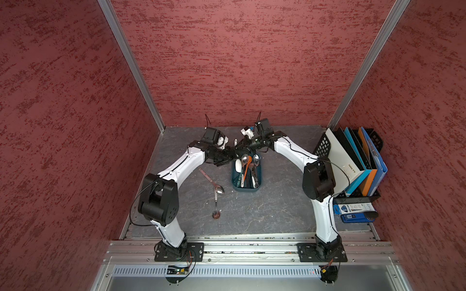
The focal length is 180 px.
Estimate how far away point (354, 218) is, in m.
0.821
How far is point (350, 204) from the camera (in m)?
0.873
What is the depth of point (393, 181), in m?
0.765
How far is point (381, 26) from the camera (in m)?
0.786
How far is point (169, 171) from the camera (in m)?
0.512
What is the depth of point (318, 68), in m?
0.934
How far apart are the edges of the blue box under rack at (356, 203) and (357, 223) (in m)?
0.090
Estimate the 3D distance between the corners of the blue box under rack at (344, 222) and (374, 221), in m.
0.153
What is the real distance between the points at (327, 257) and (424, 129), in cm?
59.4
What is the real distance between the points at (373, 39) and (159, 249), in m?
1.365
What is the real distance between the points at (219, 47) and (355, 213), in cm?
102.5
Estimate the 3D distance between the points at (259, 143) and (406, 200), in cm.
63.1
